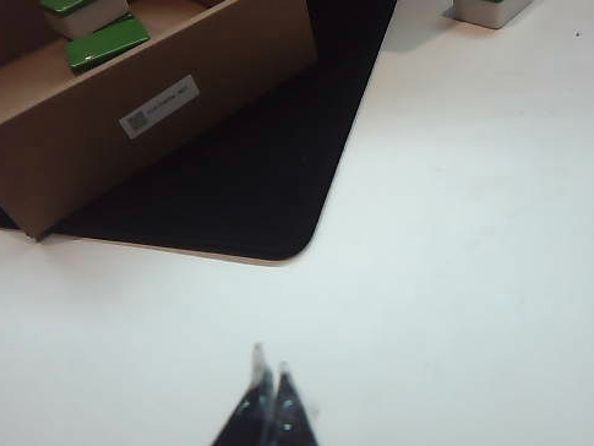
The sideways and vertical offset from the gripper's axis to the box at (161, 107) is 0.077 m left and 0.039 m down.
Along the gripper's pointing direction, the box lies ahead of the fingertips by 0.187 m.
